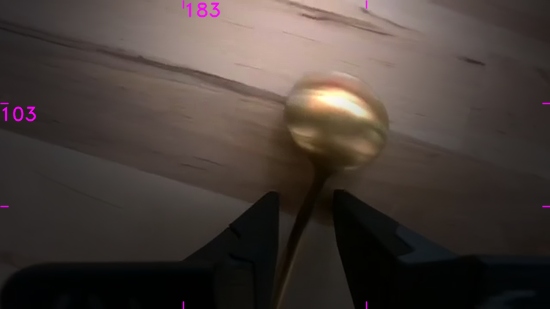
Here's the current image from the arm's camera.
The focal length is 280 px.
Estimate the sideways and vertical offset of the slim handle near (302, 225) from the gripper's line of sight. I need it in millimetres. Left by 2 mm, then down by 5 mm
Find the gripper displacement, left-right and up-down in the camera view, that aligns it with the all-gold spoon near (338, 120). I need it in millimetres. Right by 8 mm, then up by 34 mm
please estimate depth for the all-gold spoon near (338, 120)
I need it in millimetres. 91 mm
